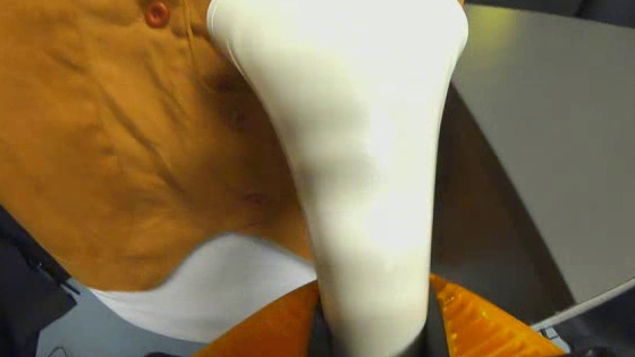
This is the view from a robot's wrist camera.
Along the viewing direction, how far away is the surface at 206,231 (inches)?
10.1 in

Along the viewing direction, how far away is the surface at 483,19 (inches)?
11.0 in

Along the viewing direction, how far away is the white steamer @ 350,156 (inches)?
4.2 in

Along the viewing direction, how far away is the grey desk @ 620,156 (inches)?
7.2 in

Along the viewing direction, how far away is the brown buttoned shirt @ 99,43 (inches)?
6.0 in

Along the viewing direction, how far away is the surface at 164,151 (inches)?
8.0 in

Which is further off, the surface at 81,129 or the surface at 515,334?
the surface at 81,129

